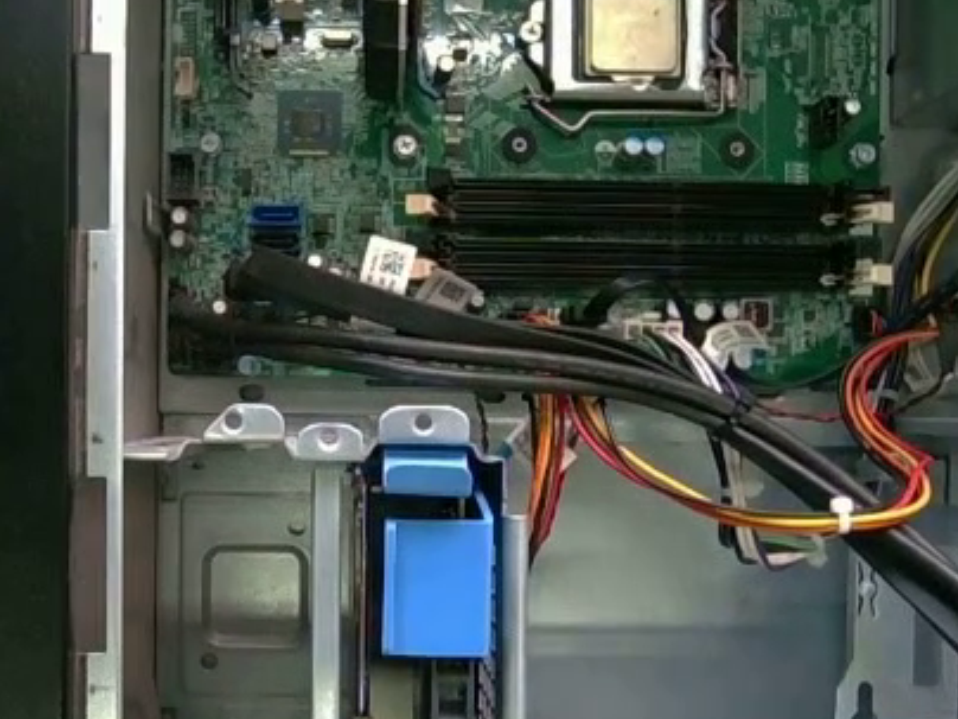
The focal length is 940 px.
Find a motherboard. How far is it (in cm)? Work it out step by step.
Position in the image: (489, 79)
Edge pixels: (171, 112), (880, 112)
Apparent span = 880 - 171 = 709 px
True span: about 24.3 cm
Distance = focal length * true span / apparent span = 940 * 24.3 / 709 = 32.2 cm
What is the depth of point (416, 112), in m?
0.318
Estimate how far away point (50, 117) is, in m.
0.162
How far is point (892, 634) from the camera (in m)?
0.277
